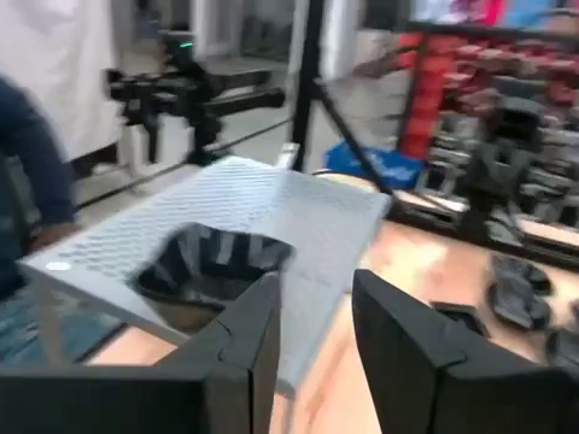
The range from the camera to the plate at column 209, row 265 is 29 centimeters.
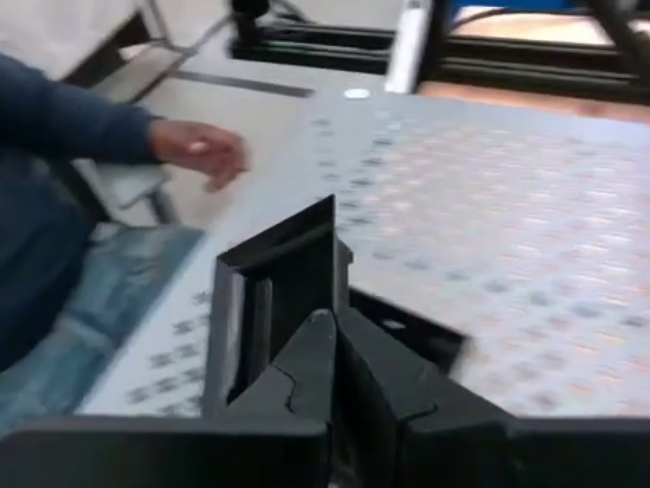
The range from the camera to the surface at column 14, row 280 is 47 centimeters.
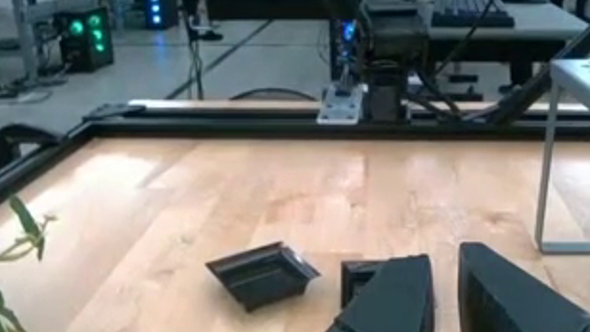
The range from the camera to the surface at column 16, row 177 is 68 centimeters.
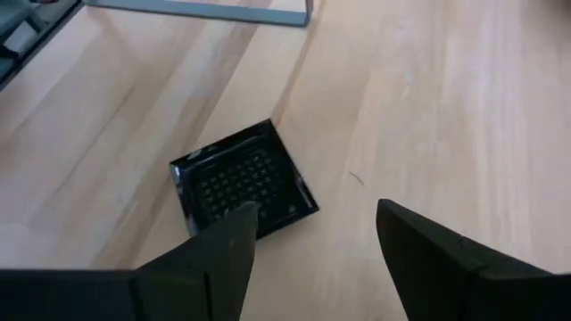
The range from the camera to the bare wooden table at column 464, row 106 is 18 centimeters.
